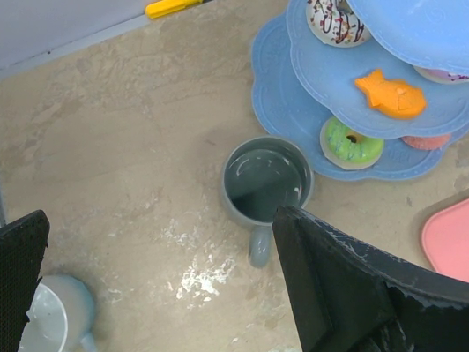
> In the camera's view, which way would the grey-green mug at [267, 174] need to slide to line up with the orange fish pastry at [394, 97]: right or left?
(a) left
(b) right
b
> From the camera's view, the space between the grey-green mug at [267, 174] and the orange fish pastry lies on which side of the orange fish pastry, right or left?
(a) right
(b) left
b
> Which direction, left or right, must x grow across the image so that the white mug at [63, 307] gets a larger x than the green doughnut?
(a) left
(b) right
a
> Would a rightward sideways sweep of the gripper, in the camera's view, be the direction that could clip the green doughnut?
(a) no
(b) yes
b
> Is the gripper's right side, from the camera's view, the side facing the white mug at [63, 307]?
(a) no
(b) yes
a
